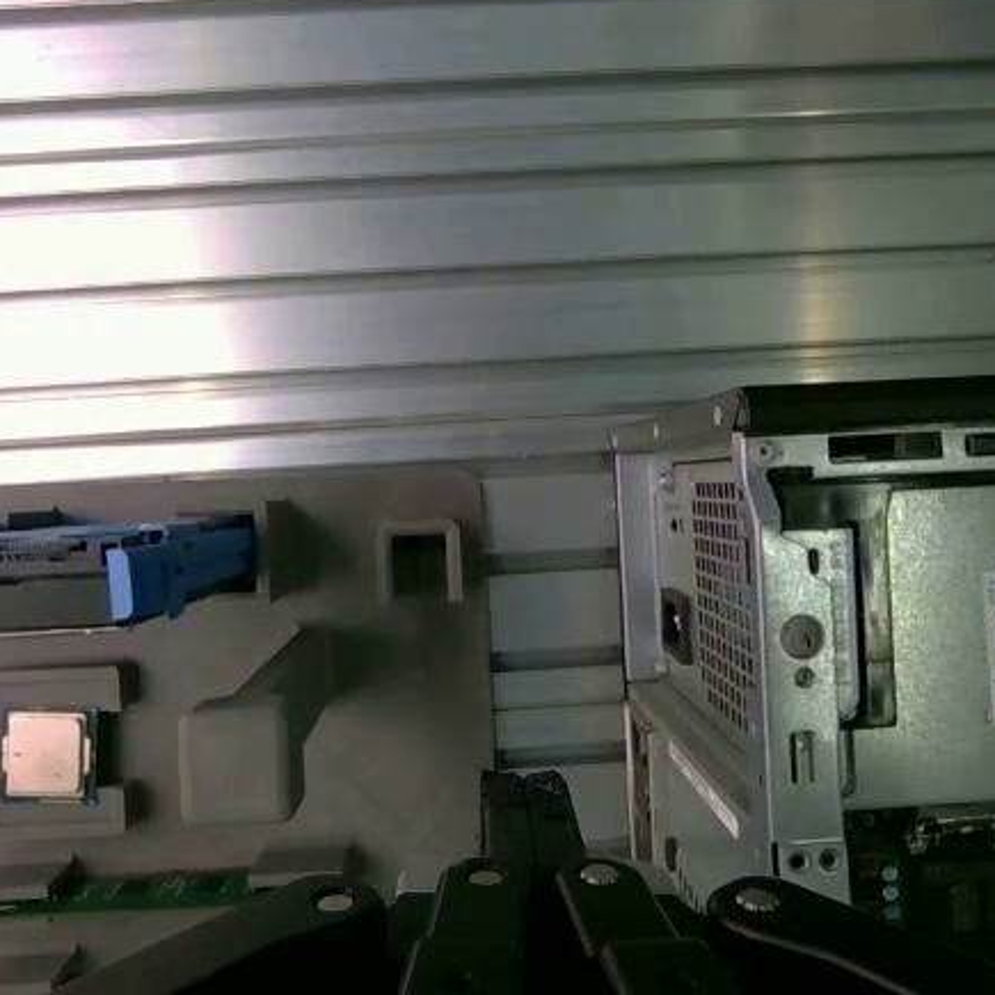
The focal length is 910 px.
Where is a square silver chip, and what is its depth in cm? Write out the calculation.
Location: (46, 744)
Opposite edges: (3, 754), (92, 754)
Apparent size = 92 - 3 = 89 px
Real size ≈ 3.4 cm
Depth = focal length * real size / apparent size = 910 * 3.4 / 89 = 34.8 cm
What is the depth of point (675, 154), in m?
0.380
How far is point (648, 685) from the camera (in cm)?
35.5
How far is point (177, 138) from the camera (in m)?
0.375
